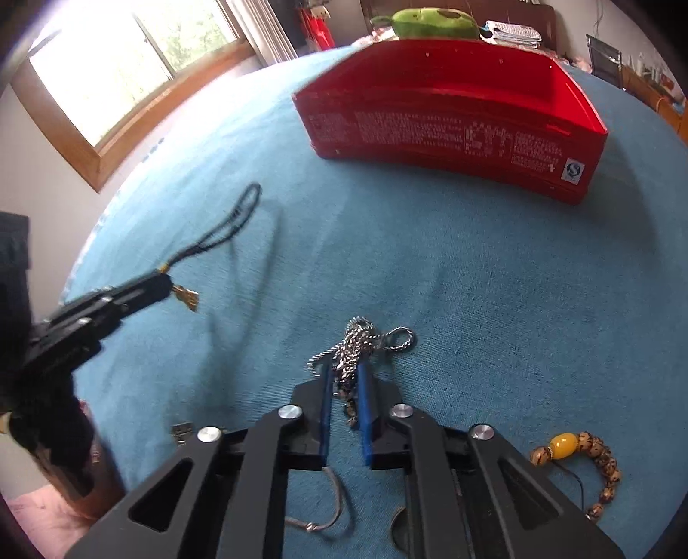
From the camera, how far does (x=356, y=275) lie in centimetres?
16.0

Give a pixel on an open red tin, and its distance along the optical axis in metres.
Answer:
(430,133), 0.156 metres

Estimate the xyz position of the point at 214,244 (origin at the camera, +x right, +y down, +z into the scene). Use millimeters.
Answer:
(-115, -44, 214)

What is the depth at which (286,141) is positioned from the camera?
262mm

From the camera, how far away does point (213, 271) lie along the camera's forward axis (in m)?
0.20

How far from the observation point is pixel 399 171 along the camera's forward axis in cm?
19.0

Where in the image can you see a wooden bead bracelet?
(597,460)

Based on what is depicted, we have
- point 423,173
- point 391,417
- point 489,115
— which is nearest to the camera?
point 391,417

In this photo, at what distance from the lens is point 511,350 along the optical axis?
0.12 m

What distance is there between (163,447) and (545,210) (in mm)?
336

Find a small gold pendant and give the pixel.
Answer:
[187,297]

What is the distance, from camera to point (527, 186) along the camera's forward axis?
149 millimetres

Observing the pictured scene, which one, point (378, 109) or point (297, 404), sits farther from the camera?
point (378, 109)

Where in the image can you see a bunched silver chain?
[361,339]

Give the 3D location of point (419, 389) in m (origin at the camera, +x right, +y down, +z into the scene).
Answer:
(0.038, 0.048, 0.122)

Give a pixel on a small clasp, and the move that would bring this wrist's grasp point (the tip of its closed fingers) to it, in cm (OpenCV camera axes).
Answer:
[181, 431], offset (-11.3, 5.9, 1.0)

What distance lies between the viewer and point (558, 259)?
0.12 m

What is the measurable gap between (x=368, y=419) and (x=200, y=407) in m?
0.14

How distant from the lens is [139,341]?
0.647ft

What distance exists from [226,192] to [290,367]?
204 millimetres

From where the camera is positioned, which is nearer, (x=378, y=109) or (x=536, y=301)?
(x=536, y=301)

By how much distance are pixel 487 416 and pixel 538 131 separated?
0.17 m
